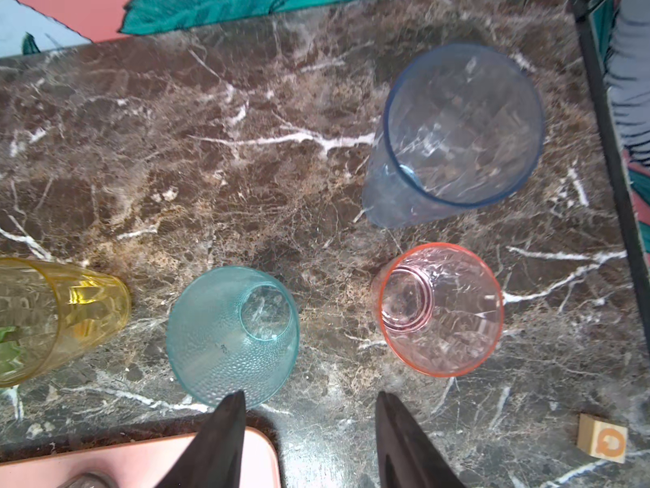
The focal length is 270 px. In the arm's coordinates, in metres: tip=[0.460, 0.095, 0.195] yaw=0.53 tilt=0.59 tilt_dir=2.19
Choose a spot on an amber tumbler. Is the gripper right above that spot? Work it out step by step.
Amber tumbler: pixel (7, 349)
Going straight down, the gripper lands at: (315, 329)
Offset right in the picture ~ -0.244 m
Offset up in the picture ~ -0.007 m
Picture right, in the arm's axes = (cos(yaw), sin(yaw)) = (cos(0.53), sin(0.53)) = (0.863, 0.506)
Picture up, in the arm's axes = (-sin(yaw), cos(yaw)) = (-0.506, 0.863)
Move = offset right * picture right + offset up * picture up = -0.244 * (0.863, 0.506) + (-0.007) * (-0.506, 0.863) = (-0.207, -0.130) m
Target = tip + move = (0.460, 0.095) + (-0.207, -0.130) = (0.253, -0.035) m
Length of the move = sqrt((-0.207)**2 + (-0.130)**2) = 0.244 m
Lined up (within 0.02 m)? 0.244 >= 0.02, so no
